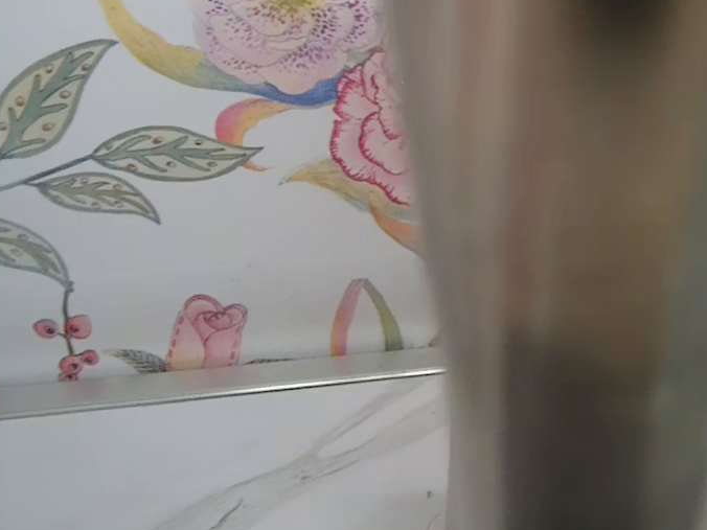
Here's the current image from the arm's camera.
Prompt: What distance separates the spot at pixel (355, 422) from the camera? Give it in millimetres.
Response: From the lens, the spot at pixel (355, 422) is about 454 mm away.

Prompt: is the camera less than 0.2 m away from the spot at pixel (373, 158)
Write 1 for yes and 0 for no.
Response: 0

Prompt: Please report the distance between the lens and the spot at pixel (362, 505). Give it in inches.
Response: In this image, the depth of the spot at pixel (362, 505) is roughly 16.1 in.

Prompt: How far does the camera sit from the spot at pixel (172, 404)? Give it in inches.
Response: The depth of the spot at pixel (172, 404) is 19.0 in.

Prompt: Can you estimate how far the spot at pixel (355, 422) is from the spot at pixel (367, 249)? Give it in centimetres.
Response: From the spot at pixel (367, 249) to the spot at pixel (355, 422) it is 10.6 cm.

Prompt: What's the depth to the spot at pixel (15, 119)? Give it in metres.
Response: Relative to the camera, the spot at pixel (15, 119) sits at a depth of 0.432 m.

